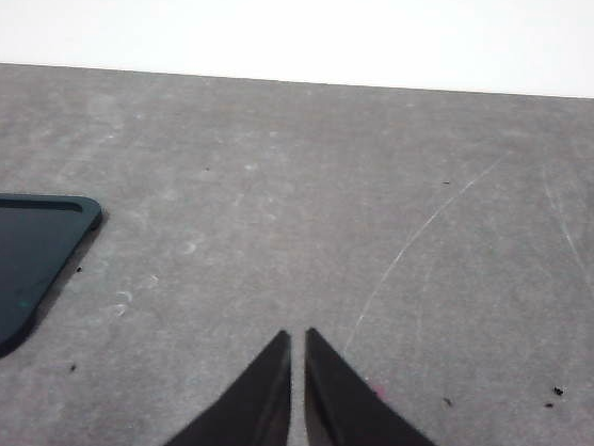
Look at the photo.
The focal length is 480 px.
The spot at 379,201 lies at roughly 43 cm from the camera.
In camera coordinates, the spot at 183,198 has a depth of 41 cm.
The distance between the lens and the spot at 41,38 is 70 cm.
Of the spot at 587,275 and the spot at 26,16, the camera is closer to the spot at 587,275.
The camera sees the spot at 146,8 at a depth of 67 cm.
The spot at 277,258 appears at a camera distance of 35 cm.
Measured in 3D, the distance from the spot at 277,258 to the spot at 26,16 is 59 cm.
